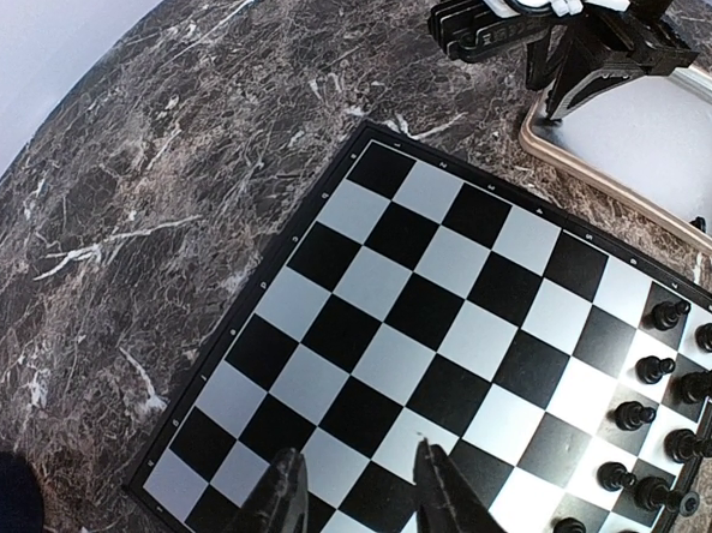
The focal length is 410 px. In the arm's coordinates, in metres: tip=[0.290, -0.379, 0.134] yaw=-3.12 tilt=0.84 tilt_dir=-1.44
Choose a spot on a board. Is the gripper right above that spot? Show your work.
Board: pixel (426, 301)
Where the gripper would land: (385, 441)
Offset right in the picture ~ 0.024 m
Offset up in the picture ~ 0.071 m
Picture right, in the arm's axes = (cos(yaw), sin(yaw)) = (cos(-3.12), sin(-3.12)) = (-1.000, -0.022)
Picture up, in the arm's axes = (-sin(yaw), cos(yaw)) = (0.022, -1.000)
Move = offset right * picture right + offset up * picture up = 0.024 * (-1.000, -0.022) + 0.071 * (0.022, -1.000) = (-0.022, -0.072) m
New position = tip + move = (0.290, -0.379) + (-0.022, -0.072) = (0.268, -0.451) m
Distance to move = sqrt((-0.022)**2 + (-0.072)**2) = 0.075 m
Lined up (within 0.02 m)? 0.075 >= 0.02, so no
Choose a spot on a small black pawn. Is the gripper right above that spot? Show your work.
Small black pawn: pixel (651, 367)
Where the gripper would land: (385, 441)
Offset right in the picture ~ 0.142 m
Offset up in the picture ~ 0.021 m
Picture right, in the arm's axes = (cos(yaw), sin(yaw)) = (cos(-3.12), sin(-3.12)) = (-1.000, -0.022)
Picture up, in the arm's axes = (-sin(yaw), cos(yaw)) = (0.022, -1.000)
Move = offset right * picture right + offset up * picture up = 0.142 * (-1.000, -0.022) + 0.021 * (0.022, -1.000) = (-0.142, -0.024) m
New position = tip + move = (0.290, -0.379) + (-0.142, -0.024) = (0.148, -0.403) m
Distance to move = sqrt((-0.142)**2 + (-0.024)**2) = 0.144 m
Lined up (within 0.02 m)? 0.144 >= 0.02, so no
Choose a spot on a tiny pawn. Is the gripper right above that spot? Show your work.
Tiny pawn: pixel (666, 313)
Where the gripper would land: (385, 441)
Offset right in the picture ~ 0.158 m
Offset up in the picture ~ 0.049 m
Picture right, in the arm's axes = (cos(yaw), sin(yaw)) = (cos(-3.12), sin(-3.12)) = (-1.000, -0.022)
Picture up, in the arm's axes = (-sin(yaw), cos(yaw)) = (0.022, -1.000)
Move = offset right * picture right + offset up * picture up = 0.158 * (-1.000, -0.022) + 0.049 * (0.022, -1.000) = (-0.157, -0.052) m
New position = tip + move = (0.290, -0.379) + (-0.157, -0.052) = (0.133, -0.431) m
Distance to move = sqrt((-0.157)**2 + (-0.052)**2) = 0.165 m
Lined up (within 0.02 m)? 0.165 >= 0.02, so no
